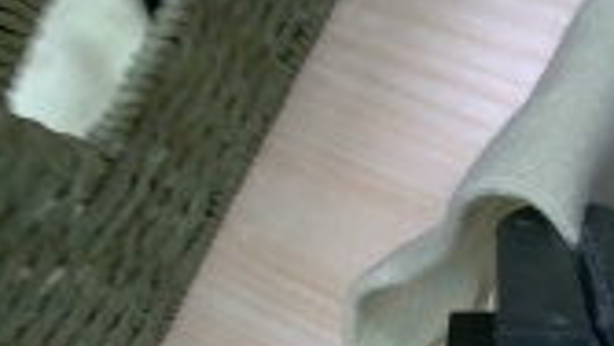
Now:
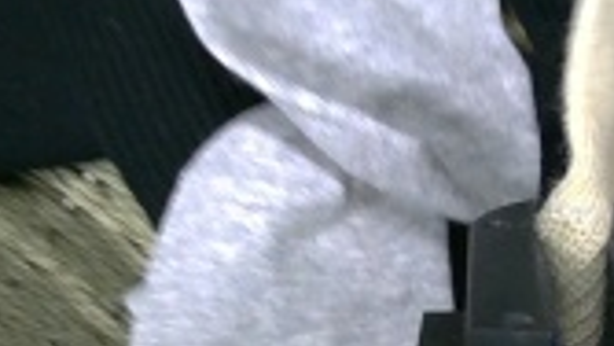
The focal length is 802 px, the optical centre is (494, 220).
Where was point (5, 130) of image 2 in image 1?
out of view
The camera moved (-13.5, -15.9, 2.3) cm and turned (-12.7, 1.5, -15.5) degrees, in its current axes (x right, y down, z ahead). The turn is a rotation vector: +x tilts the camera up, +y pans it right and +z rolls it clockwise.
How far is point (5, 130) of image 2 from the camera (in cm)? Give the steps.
In image 1: out of view, so can't triangulate
Depth by eye ≈ 19.4 cm
